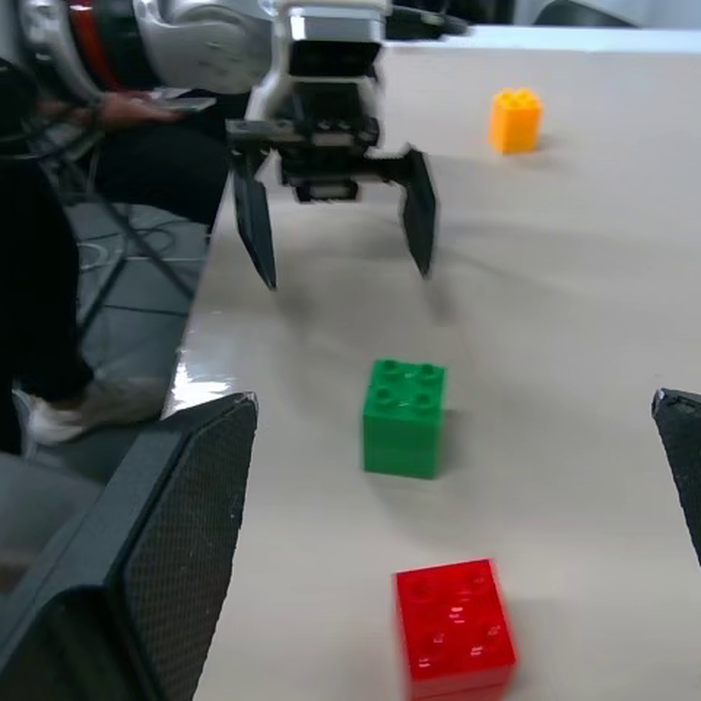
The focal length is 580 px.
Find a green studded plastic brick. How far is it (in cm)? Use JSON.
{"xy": [405, 416], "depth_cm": 21.4}
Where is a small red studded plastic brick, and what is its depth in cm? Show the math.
Position in the image: (450, 627)
Opposite edges: (401, 639), (508, 627)
Size in pixels = sqrt((508 - 401)^2 + (639 - 627)^2) = 108 px
True size: about 2.9 cm
Distance from the camera = focal length * true size / size in pixels = 580 * 2.9 / 108 = 15.6 cm
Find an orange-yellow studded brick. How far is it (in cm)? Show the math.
Position in the image: (517, 121)
Opposite edges: (516, 89), (516, 154)
Size in pixels = 154 - 89 = 65 px
True size: about 4.9 cm
Distance from the camera = focal length * true size / size in pixels = 580 * 4.9 / 65 = 43.7 cm
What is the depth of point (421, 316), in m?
0.315
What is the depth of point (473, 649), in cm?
15.3
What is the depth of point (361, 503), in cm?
23.1
